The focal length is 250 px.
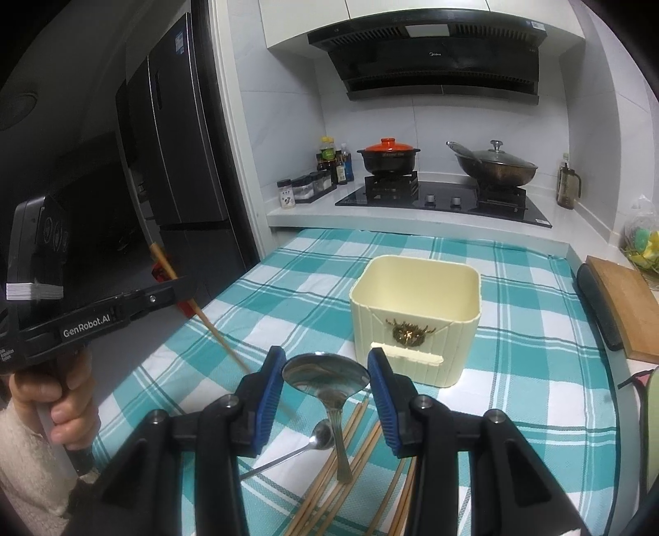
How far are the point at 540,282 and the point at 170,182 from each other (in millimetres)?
1537

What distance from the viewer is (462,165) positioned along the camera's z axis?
2.426 ft

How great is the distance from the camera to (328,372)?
4.15 inches

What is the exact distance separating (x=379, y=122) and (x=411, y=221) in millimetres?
714

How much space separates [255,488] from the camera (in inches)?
8.64

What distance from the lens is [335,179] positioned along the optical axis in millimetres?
1154

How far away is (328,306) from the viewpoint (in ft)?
1.64

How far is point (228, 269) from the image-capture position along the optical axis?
115.1 centimetres

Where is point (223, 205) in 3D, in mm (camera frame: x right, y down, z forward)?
(-418, -322, 937)

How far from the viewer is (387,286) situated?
0.40 m

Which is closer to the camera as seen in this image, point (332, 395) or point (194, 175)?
point (332, 395)

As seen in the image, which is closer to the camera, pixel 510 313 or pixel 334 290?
pixel 510 313

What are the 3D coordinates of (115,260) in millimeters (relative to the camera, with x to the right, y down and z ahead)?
(-3549, -409, 3168)

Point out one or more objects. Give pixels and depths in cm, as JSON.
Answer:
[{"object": "cream square plastic container", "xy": [416, 317], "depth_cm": 25.9}, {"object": "teal-and-white checked cloth", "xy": [514, 288], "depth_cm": 43.0}, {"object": "small steel spoon", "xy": [317, 443], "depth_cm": 26.3}]

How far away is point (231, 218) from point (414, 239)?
0.68 m

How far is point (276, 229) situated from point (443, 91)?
3.130 feet

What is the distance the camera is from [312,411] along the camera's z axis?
310 millimetres

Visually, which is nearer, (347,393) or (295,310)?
(347,393)
